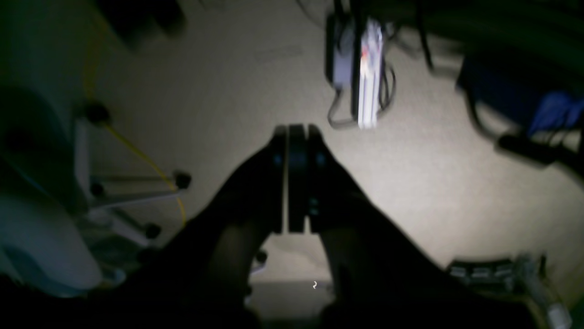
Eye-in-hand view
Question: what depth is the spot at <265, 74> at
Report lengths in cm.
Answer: 25.0 cm

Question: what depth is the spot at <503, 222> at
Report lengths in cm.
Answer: 33.1 cm

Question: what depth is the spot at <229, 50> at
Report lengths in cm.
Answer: 23.7 cm

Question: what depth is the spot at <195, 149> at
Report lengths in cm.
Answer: 29.6 cm

